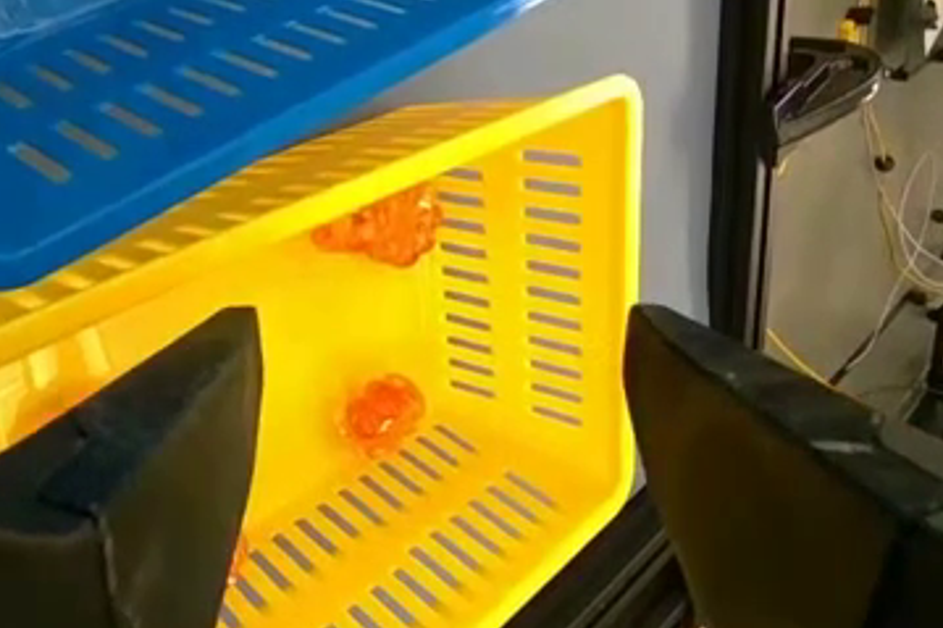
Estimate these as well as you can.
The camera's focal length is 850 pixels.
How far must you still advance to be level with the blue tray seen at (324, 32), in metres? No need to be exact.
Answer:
0.04 metres.
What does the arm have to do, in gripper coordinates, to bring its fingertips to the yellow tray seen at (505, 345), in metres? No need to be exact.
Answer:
0.03 metres to the right / 0.05 metres down / 0.10 metres forward.
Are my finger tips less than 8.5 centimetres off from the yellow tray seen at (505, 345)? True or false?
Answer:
False.
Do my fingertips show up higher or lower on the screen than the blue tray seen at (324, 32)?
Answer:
Lower.
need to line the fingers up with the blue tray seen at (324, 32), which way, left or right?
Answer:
Left.
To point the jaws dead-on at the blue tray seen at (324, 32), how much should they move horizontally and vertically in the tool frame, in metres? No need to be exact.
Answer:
0.02 metres to the left / 0.03 metres up.
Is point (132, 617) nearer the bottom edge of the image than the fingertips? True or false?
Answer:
True.
